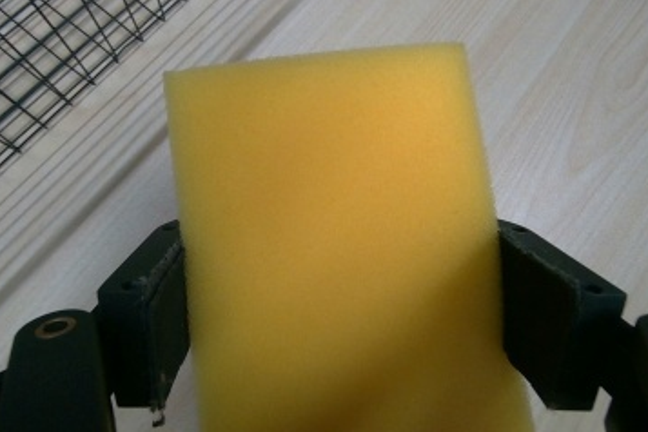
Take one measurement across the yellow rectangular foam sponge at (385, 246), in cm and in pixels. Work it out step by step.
Real span ≈ 6.3 cm
Edges: (187, 267), (496, 235)
Span in pixels = √((496 - 187)² + (267 - 235)²) = 311 px
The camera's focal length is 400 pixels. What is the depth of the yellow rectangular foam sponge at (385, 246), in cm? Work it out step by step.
Distance from the camera = focal length × real span / span in pixels = 400 × 6.3 / 311 = 8.1 cm
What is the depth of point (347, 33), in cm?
17.8
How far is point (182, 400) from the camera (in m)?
0.140
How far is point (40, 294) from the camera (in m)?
0.148
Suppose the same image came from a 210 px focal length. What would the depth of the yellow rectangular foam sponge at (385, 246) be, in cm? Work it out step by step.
Distance from the camera = focal length × real span / span in pixels = 210 × 6.3 / 311 = 4.3 cm
